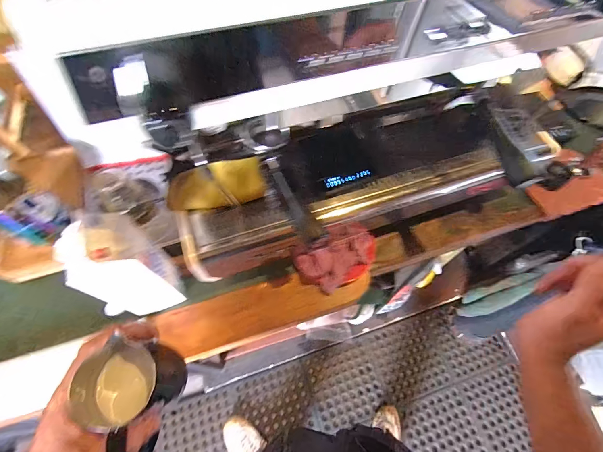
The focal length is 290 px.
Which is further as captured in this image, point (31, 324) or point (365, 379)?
point (365, 379)

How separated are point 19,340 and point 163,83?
0.590 metres

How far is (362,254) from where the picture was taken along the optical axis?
1.780 feet

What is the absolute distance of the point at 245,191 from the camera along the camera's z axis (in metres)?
0.451

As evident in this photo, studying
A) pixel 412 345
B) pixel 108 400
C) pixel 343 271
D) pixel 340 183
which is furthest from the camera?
pixel 412 345

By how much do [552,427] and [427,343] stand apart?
3.745 ft

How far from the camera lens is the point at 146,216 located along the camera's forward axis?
1.879 feet

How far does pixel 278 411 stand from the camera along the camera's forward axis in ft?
3.933

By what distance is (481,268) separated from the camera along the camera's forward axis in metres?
1.336

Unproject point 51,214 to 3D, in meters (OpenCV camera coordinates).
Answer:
(-0.428, -0.020, 0.498)

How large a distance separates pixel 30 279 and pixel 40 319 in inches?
2.91

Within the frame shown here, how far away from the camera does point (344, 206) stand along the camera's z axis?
475 millimetres

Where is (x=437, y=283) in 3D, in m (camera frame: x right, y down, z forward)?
(0.644, 0.273, 1.374)

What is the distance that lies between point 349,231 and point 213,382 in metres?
1.055

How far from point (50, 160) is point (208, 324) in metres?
0.465

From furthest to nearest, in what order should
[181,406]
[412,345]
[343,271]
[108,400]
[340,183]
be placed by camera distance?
[412,345] > [181,406] > [343,271] > [340,183] > [108,400]

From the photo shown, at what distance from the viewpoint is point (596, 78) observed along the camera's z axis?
832 millimetres

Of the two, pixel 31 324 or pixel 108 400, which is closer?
pixel 108 400

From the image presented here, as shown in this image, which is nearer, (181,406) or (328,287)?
(328,287)

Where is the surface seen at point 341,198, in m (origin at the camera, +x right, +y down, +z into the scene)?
(0.066, -0.046, 0.475)

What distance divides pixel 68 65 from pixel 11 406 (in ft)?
1.816

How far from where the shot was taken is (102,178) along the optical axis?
1.651 feet

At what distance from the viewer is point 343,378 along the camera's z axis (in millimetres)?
1248
